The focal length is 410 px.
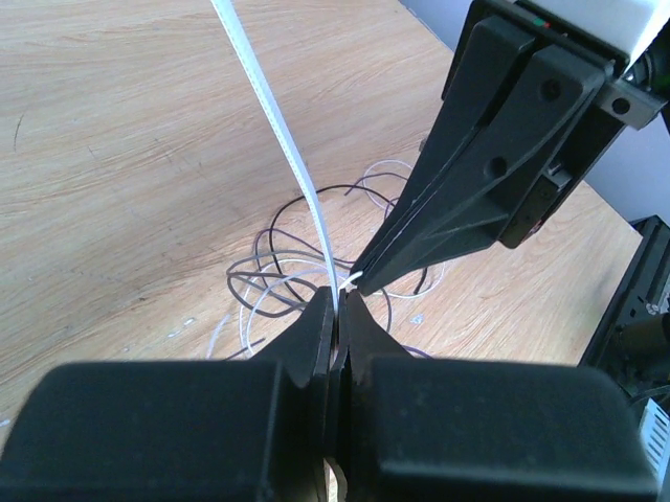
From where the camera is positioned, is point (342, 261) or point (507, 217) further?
point (342, 261)

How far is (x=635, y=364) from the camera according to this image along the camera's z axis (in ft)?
1.56

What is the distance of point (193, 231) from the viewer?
377 millimetres

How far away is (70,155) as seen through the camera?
1.209 feet

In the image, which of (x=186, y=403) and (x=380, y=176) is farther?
(x=380, y=176)

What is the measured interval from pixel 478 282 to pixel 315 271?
7.83 inches

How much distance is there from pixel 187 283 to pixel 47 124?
0.662 ft

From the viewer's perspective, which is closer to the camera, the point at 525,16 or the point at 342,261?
the point at 525,16

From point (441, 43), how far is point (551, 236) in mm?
386

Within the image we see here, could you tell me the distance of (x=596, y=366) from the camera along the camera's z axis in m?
0.46

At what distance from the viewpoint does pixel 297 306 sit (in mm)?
379

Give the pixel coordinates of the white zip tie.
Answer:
(281,130)

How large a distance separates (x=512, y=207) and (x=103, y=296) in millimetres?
303

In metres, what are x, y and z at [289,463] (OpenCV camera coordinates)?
(-0.006, 0.026, 0.049)

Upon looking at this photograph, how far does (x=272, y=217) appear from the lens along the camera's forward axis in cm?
41.6

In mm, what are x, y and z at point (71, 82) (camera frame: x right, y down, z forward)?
(-263, -170, 405)

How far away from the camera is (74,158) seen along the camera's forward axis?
36.8cm

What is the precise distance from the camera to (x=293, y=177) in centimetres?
45.0
